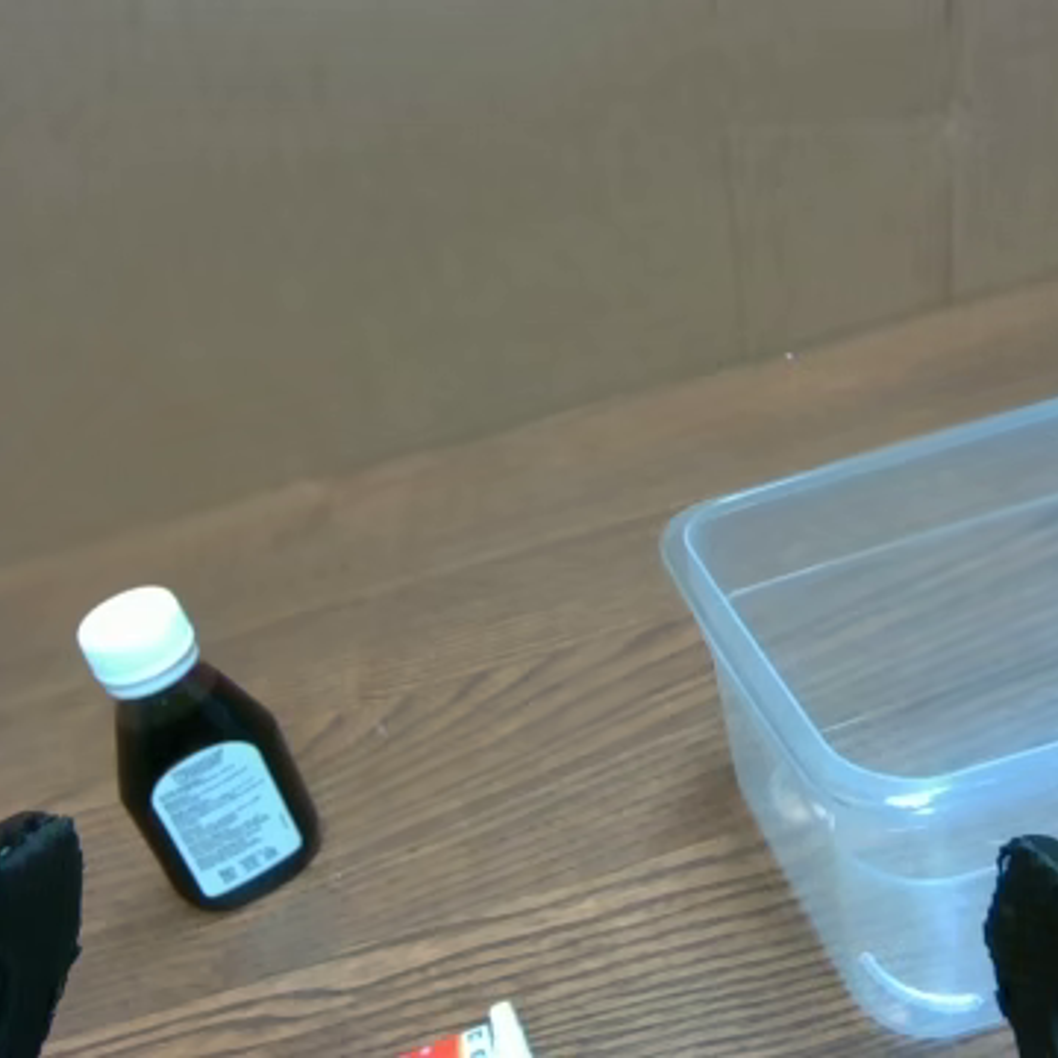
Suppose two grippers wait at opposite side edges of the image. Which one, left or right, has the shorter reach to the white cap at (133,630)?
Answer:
left
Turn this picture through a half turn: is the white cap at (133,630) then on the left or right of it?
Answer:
right
